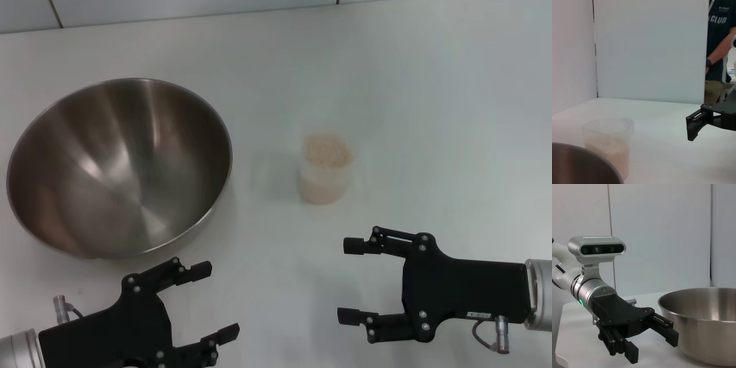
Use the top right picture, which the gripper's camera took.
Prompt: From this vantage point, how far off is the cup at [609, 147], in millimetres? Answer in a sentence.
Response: The cup at [609, 147] lies at roughly 346 mm from the camera.

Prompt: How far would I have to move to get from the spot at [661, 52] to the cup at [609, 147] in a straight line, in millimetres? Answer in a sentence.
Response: In the real scene, the spot at [661, 52] and the cup at [609, 147] are separated by 514 mm, point to point.

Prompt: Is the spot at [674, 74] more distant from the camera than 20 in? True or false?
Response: true

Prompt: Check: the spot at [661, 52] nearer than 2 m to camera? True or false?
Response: true

